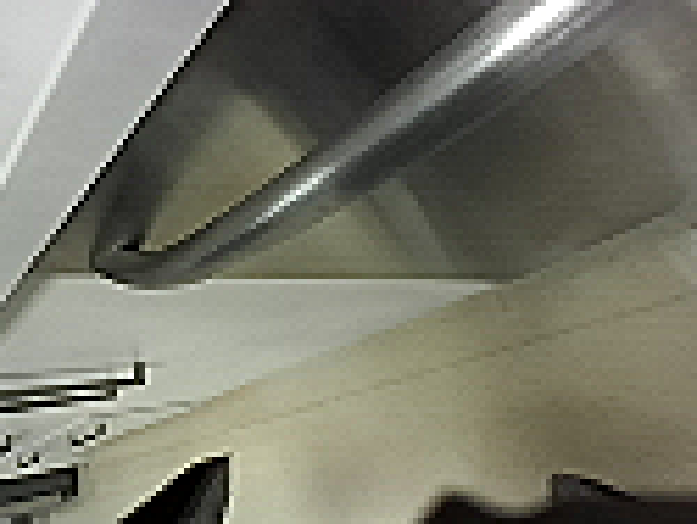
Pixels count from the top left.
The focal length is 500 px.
In terms of distance to the camera, which is greater: the surface at <292, 170> or the surface at <515, 476>?

the surface at <515, 476>

In terms of distance to the camera, which is greater: the surface at <560, 264> or the surface at <683, 86>?

the surface at <560, 264>

In terms of distance to the camera, which is greater: the surface at <683, 292> or the surface at <526, 331>?

the surface at <526, 331>

How far is it from the surface at <292, 170> over to the surface at <515, 476>?

about 92.8cm

